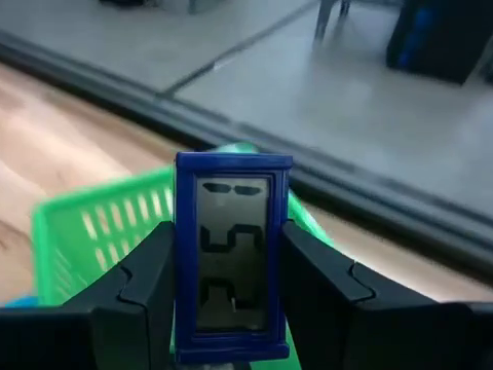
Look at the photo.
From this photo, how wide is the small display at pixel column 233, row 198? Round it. Approximately 2 cm
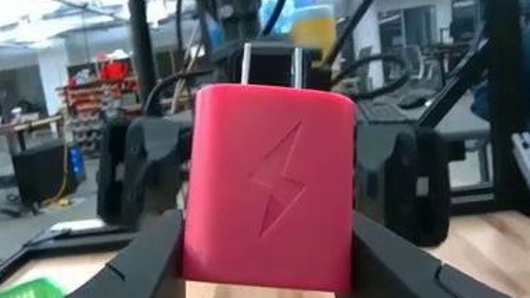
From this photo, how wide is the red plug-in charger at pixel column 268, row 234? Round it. Approximately 3 cm
